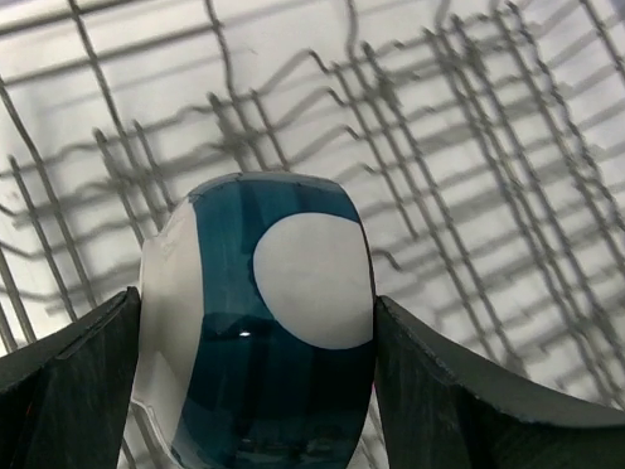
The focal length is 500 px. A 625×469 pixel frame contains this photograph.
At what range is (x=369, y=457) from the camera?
0.334 meters

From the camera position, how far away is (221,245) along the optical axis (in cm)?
12.4

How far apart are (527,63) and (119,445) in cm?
43.2

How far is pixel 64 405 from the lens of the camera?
9.0 cm

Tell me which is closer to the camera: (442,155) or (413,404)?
(413,404)

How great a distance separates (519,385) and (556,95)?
412mm

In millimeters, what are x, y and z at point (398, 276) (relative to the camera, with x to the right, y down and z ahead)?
(63, 31, 367)

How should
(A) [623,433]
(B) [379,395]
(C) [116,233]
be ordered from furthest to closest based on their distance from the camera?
(C) [116,233]
(B) [379,395]
(A) [623,433]

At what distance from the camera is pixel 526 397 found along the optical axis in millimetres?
75

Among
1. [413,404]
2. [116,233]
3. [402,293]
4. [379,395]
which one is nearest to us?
[413,404]

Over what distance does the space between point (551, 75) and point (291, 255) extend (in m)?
0.396

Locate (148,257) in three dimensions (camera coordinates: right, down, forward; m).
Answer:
(-0.048, 0.007, 0.140)

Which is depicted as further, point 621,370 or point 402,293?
point 621,370

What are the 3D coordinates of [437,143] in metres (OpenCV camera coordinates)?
(0.098, -0.071, 0.395)

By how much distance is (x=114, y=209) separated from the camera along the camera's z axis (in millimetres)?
324

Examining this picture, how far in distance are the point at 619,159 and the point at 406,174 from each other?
0.195 meters

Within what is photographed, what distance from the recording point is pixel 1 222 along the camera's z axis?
30.8cm

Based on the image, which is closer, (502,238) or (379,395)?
(379,395)

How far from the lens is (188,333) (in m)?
0.120

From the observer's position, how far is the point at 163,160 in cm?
33.9

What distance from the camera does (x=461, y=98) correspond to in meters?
0.408

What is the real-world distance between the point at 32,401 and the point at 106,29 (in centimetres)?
33.8

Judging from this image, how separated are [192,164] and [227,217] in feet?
0.749
